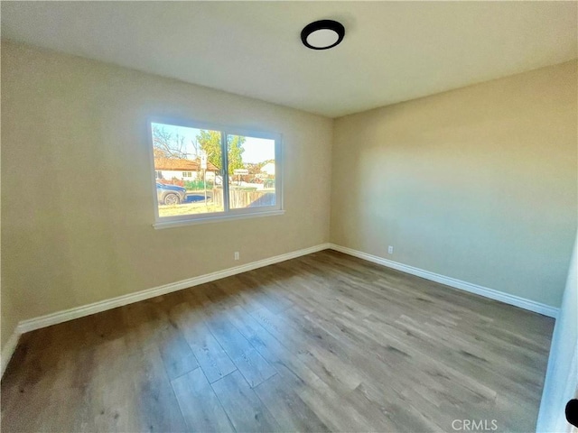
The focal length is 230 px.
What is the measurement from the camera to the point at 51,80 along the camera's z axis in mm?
2000

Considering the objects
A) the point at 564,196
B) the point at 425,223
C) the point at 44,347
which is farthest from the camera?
the point at 425,223

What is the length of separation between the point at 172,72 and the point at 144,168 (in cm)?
105

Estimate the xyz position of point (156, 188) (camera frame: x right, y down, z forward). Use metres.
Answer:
(-1.51, -0.31, 2.62)

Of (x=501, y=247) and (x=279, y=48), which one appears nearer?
(x=279, y=48)

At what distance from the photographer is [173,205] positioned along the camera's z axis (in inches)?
109

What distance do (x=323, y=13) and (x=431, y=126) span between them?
7.31 feet

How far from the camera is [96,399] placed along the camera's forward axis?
1.45 metres

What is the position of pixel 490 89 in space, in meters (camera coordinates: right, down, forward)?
(2.24, -1.41, 2.54)

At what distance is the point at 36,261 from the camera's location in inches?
81.7

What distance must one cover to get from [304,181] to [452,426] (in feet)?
11.0

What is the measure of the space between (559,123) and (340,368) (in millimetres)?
3042

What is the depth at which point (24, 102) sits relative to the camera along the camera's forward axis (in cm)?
192

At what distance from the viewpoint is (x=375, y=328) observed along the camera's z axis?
7.01 feet

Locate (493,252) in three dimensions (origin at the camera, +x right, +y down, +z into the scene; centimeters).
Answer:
(237, 41, 266)

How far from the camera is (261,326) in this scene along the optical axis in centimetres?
218

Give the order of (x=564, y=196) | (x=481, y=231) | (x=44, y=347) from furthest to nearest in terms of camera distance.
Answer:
(x=481, y=231) > (x=564, y=196) > (x=44, y=347)

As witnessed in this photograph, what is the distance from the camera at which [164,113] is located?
8.39ft

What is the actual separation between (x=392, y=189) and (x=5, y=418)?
4.21m

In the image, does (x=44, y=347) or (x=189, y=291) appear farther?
(x=189, y=291)

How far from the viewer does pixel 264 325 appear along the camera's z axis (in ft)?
7.19

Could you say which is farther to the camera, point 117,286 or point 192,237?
point 192,237

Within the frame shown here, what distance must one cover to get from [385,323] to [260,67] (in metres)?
2.80
